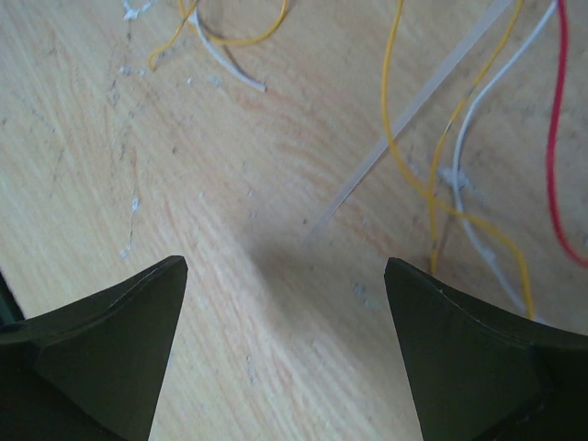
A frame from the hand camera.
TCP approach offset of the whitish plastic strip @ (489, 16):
0.081 m.
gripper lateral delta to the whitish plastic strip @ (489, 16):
Right: 0.087 m.
